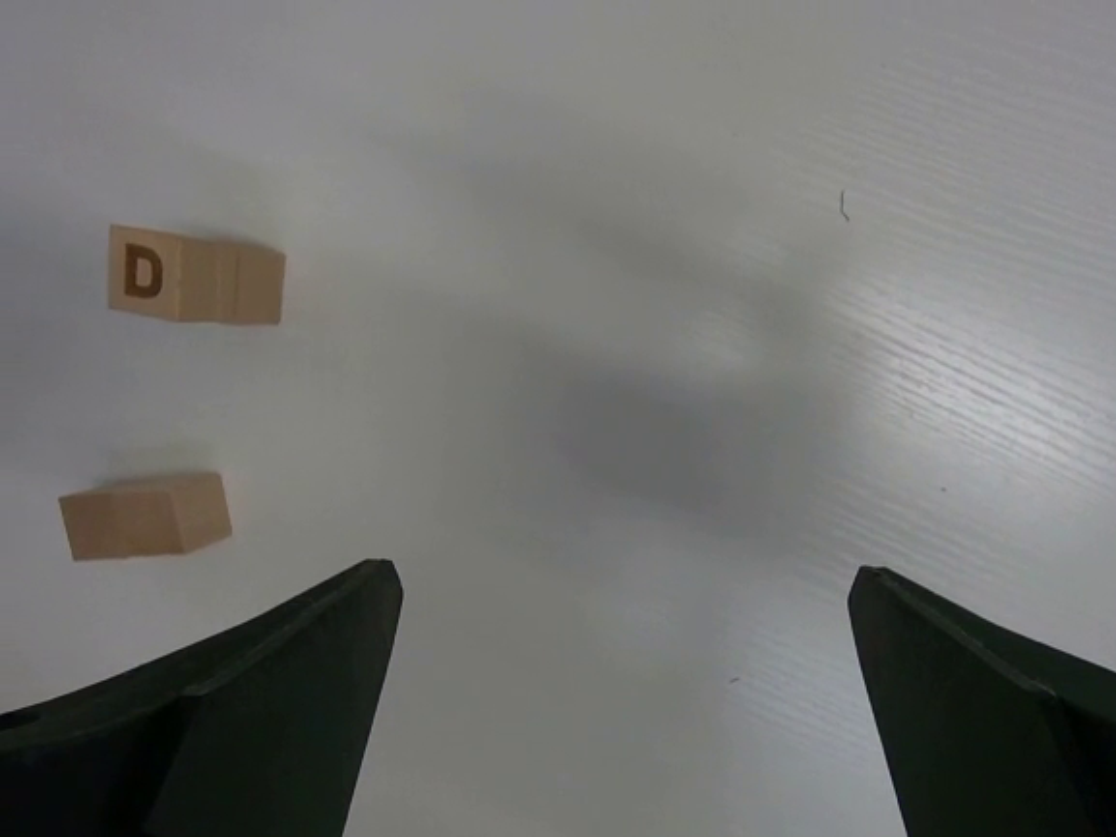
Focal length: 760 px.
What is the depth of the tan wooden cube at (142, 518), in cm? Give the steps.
Actual span ≈ 6.7 cm
Edges: (67, 527), (226, 509)
Span in pixels = sqrt((226 - 67)^2 + (527 - 509)^2) = 160 px
Distance from the camera = focal length * actual span / span in pixels = 760 * 6.7 / 160 = 31.8 cm
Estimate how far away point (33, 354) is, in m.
0.353
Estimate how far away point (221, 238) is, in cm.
32.2
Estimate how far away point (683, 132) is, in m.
0.278
